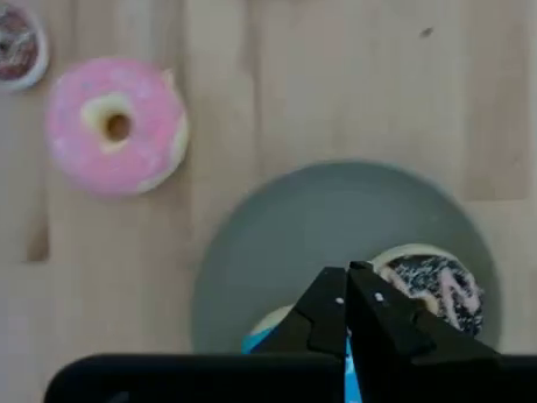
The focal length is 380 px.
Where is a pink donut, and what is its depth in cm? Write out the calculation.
Position in the image: (115, 108)
Opposite edges: (47, 126), (186, 126)
Size in the image = 186 - 47 = 139 px
Real size ≈ 7.9 cm
Depth = focal length × real size / size in the image = 380 × 7.9 / 139 = 21.6 cm
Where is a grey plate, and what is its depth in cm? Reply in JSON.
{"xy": [344, 210], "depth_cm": 25.0}
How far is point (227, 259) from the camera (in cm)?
24.7
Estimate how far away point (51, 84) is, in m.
0.241
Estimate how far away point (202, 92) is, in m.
0.246
